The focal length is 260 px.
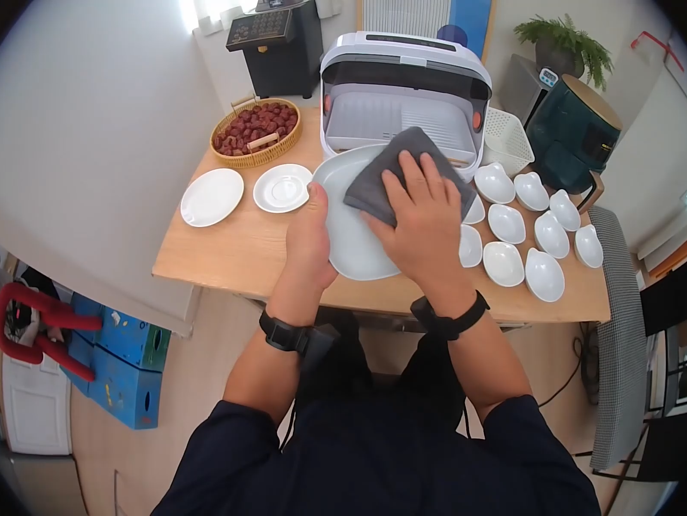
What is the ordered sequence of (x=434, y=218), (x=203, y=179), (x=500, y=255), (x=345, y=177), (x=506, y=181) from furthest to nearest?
(x=203, y=179) → (x=506, y=181) → (x=500, y=255) → (x=345, y=177) → (x=434, y=218)

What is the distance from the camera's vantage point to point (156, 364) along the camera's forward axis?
1.031 metres

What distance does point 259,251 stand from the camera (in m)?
0.521

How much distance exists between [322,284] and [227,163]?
48.5cm

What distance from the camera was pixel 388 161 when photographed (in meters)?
0.329

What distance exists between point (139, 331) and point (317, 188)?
4.203 ft

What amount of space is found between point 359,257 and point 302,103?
0.828m

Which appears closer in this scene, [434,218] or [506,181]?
[434,218]

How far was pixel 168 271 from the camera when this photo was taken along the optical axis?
516 mm

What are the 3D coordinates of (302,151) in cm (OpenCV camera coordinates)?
(-11.9, -30.7, 70.8)

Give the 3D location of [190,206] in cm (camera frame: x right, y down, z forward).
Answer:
(-37.3, -12.6, 55.6)

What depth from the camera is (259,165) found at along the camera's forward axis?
2.063ft

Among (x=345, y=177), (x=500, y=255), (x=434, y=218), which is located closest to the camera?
(x=434, y=218)

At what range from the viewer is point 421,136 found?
1.045ft

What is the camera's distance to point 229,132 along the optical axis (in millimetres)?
661

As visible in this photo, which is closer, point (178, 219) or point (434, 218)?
point (434, 218)

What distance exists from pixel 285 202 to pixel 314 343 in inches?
13.31

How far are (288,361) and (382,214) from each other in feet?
0.734

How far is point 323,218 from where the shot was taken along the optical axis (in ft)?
1.003

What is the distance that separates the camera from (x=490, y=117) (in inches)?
23.32

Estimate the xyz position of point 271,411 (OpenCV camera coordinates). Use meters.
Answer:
(-0.099, 0.212, 0.311)

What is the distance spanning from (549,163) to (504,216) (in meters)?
0.261
